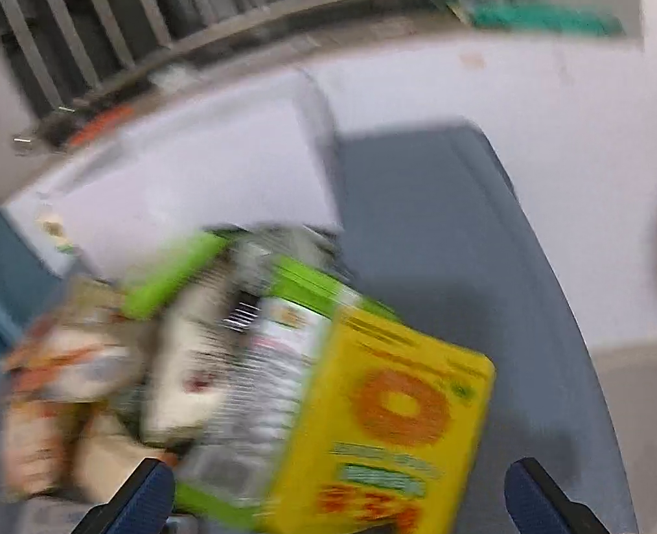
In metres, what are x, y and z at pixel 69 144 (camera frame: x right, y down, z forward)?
(-0.588, -0.314, 0.755)

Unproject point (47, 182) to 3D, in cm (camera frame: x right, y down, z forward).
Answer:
(-50.0, -18.1, 58.2)

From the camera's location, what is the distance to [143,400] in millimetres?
203

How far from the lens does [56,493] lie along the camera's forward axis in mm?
196

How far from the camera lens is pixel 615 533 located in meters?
0.113

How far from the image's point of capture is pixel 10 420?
0.714 feet

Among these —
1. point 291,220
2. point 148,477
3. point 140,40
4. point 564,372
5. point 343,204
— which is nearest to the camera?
point 148,477

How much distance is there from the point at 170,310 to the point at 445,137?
376mm

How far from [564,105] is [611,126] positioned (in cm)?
8.7

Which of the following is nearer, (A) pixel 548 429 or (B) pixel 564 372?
(A) pixel 548 429

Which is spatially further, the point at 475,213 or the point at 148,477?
the point at 475,213

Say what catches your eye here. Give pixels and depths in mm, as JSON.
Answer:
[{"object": "yellow packet", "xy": [388, 445], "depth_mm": 157}]

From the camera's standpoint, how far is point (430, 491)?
0.142 metres

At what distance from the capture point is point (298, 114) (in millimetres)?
277

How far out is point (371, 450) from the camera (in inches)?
6.13

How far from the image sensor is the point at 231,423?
0.531 ft

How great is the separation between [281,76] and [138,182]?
9.01 inches

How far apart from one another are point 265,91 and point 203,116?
0.293 feet
